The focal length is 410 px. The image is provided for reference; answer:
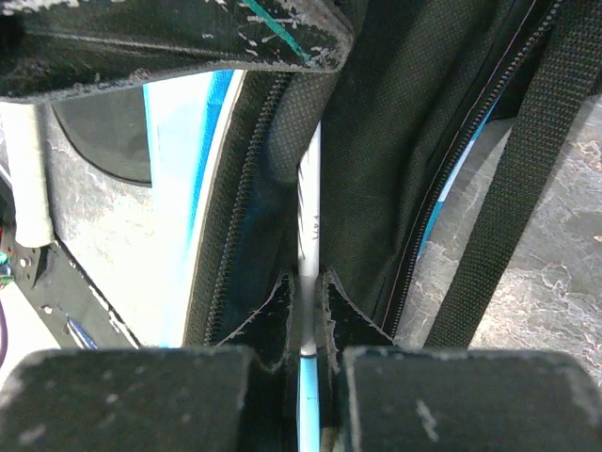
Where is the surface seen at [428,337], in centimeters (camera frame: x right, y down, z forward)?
(6.3, 5.5, 19.8)

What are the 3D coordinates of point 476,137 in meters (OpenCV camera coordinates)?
(0.073, -0.037, 0.166)

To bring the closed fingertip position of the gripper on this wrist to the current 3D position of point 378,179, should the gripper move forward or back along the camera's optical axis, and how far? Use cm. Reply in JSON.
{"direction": "forward", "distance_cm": 2.3}

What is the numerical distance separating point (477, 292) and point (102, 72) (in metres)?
0.164

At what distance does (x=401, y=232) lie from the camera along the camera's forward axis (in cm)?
18.5

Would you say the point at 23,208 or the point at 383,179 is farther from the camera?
the point at 23,208

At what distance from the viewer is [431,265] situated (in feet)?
0.629

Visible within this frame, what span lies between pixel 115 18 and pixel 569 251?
171 millimetres

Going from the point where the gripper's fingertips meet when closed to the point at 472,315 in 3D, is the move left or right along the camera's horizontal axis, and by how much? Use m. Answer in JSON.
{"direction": "right", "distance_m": 0.075}

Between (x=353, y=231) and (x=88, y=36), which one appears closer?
(x=88, y=36)

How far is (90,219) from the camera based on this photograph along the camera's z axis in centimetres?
35.4

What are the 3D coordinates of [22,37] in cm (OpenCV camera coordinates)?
(-5.8, -3.9, 8.6)

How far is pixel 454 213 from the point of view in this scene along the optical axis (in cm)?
18.0

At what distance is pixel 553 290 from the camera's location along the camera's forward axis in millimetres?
164

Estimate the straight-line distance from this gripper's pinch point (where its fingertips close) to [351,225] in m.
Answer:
0.043

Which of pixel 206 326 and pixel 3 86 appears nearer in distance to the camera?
pixel 3 86

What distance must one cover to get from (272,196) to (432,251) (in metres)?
0.099

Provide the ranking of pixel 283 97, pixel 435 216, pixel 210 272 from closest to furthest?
1. pixel 283 97
2. pixel 210 272
3. pixel 435 216

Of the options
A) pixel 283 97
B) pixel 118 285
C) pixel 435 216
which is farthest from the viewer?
pixel 118 285

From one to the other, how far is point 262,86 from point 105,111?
0.650 feet

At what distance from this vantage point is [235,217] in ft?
0.394

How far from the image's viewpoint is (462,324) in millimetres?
185

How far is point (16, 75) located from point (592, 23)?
168 millimetres

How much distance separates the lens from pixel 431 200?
0.578ft

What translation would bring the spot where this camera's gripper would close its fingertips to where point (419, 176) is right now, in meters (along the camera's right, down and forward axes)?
(0.048, -0.039, 0.024)

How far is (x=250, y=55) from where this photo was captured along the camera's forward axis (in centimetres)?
9.1

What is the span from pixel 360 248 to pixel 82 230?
284 mm
